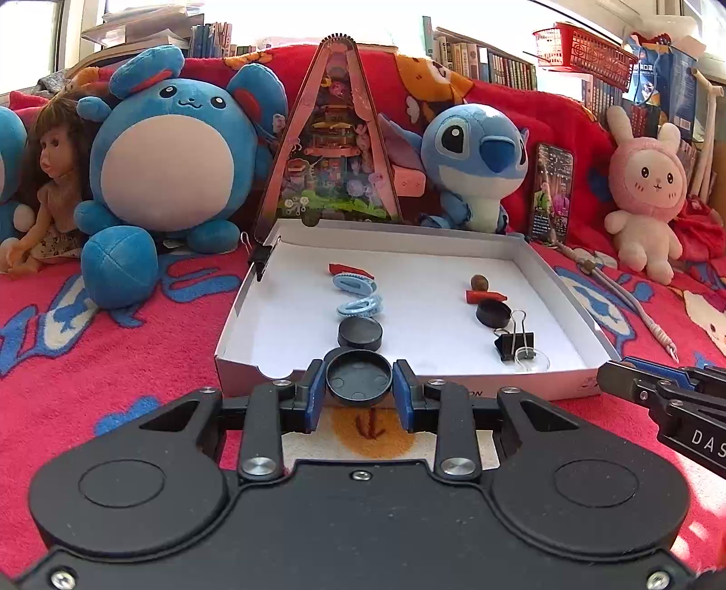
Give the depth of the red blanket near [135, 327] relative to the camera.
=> Looks like 234 millimetres.
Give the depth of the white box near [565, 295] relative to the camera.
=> Looks like 295 millimetres.
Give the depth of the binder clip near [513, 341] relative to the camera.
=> Looks like 251 millimetres.
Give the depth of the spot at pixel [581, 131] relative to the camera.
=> Looks like 434 millimetres.
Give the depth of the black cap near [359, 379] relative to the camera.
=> Looks like 156 millimetres.
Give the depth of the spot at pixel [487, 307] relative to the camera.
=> Looks like 297 millimetres.
